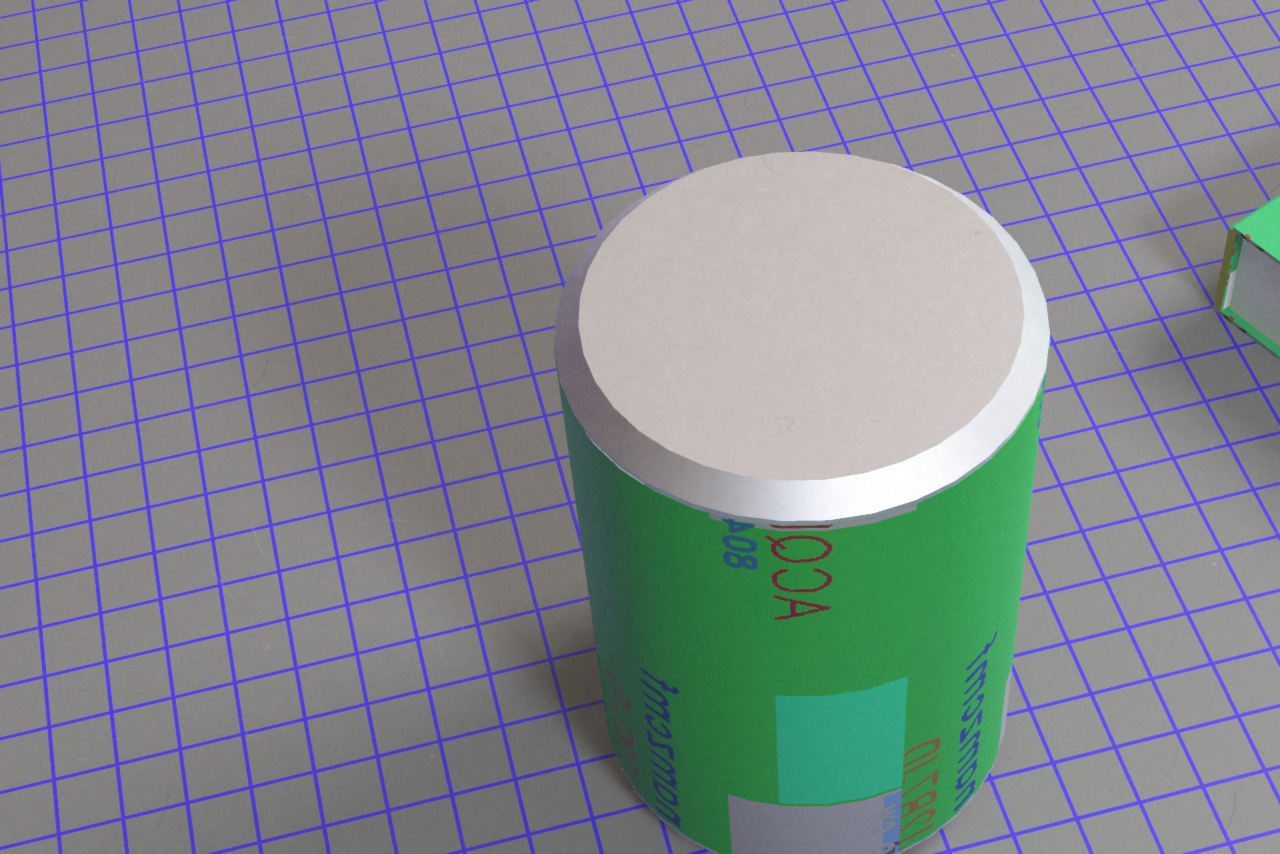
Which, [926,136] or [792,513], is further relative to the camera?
[926,136]

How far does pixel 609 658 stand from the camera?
1.236 ft

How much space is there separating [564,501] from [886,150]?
0.120 meters

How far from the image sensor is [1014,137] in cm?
51.0

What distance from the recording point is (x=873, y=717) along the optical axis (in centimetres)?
35.5

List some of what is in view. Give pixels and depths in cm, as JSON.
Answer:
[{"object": "can", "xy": [804, 495], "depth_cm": 31.3}]

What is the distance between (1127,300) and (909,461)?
7.03 inches

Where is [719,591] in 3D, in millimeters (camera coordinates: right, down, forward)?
(12, 24, 330)

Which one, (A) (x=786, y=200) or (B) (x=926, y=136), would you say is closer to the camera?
(A) (x=786, y=200)

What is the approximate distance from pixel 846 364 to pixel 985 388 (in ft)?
0.067

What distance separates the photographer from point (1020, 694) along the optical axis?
16.40 inches

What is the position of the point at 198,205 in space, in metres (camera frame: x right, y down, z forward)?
(-0.101, -0.051, 0.513)

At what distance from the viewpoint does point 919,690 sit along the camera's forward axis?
13.93 inches

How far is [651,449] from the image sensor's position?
31.9cm

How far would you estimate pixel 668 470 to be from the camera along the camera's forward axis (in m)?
0.317

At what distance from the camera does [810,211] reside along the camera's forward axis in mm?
345

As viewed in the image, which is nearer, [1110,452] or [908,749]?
[908,749]
